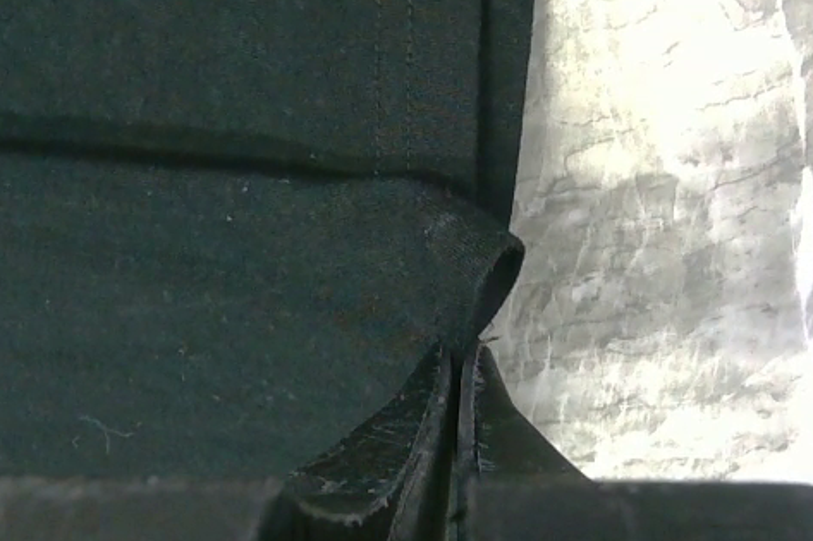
How far sideways must you move the gripper to be aligned with the black cloth near <224, 98>?
Answer: 53 millimetres to the left.
How far does the hand have to reach forward to get level with the black cloth near <224, 98>?
Answer: 44 millimetres.
